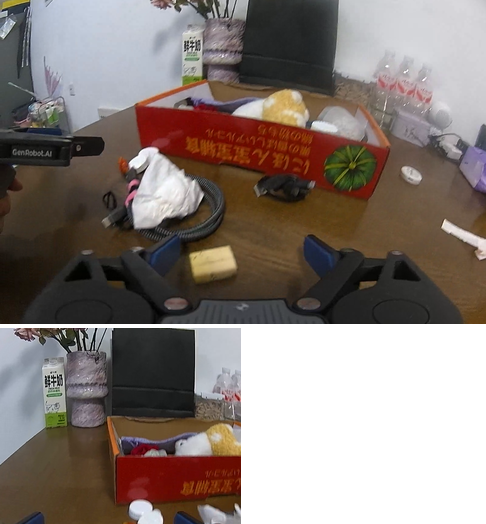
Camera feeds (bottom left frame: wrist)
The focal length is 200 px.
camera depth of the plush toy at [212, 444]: 12.4 in.
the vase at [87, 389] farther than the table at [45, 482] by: 11.5 in.
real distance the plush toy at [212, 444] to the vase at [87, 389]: 15.8 in.
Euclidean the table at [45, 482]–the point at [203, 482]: 9.5 in.
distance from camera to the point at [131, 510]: 9.0 in.
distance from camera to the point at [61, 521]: 8.6 in.
